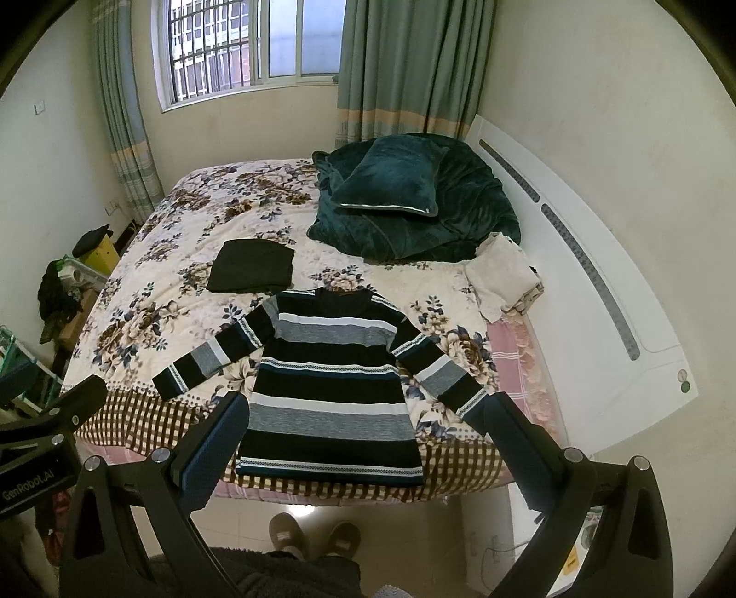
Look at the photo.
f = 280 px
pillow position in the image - (391, 180)
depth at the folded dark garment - 927 millimetres
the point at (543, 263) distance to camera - 863 millimetres
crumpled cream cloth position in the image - (504, 276)
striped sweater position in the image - (331, 382)
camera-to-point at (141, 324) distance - 744 millimetres
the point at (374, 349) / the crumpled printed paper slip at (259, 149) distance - Can't see any crumpled printed paper slip
